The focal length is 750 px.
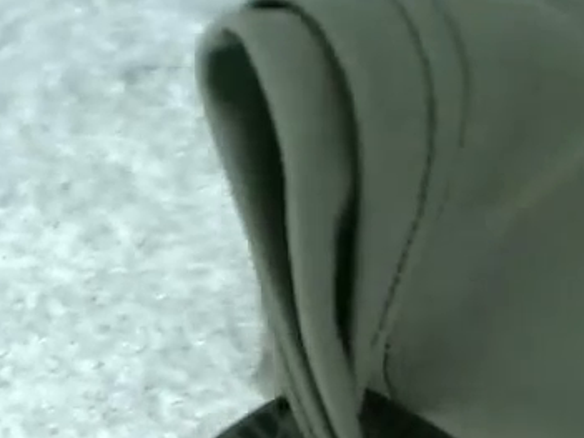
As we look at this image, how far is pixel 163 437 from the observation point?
7.26 inches

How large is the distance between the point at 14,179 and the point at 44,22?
0.111 ft

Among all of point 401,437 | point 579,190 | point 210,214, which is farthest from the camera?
point 210,214

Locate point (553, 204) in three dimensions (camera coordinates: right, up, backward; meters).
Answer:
(0.052, 0.003, -0.147)

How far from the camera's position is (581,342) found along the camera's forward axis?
0.499ft

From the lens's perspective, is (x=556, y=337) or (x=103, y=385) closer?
(x=556, y=337)

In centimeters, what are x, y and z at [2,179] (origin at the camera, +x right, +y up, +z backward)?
(-6.2, 0.8, -17.1)

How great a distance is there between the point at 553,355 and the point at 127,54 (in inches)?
4.25

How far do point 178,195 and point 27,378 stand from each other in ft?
0.194

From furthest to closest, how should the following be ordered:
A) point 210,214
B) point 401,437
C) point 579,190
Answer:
point 210,214
point 579,190
point 401,437

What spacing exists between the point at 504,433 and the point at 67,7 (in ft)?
0.412

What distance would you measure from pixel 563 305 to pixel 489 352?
0.060 feet

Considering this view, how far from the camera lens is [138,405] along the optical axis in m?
0.183

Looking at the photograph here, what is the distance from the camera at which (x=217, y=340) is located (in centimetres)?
17.6

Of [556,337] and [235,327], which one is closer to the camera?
[556,337]

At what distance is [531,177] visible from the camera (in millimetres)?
145

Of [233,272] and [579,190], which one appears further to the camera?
[233,272]

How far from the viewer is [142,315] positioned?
0.579ft

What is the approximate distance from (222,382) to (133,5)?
3.32 inches

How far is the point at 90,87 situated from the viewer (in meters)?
0.164

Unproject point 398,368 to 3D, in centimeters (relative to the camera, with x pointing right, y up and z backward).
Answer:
(2.3, -3.2, -15.7)

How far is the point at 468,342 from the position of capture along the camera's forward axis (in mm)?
155

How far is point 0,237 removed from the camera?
6.88 inches
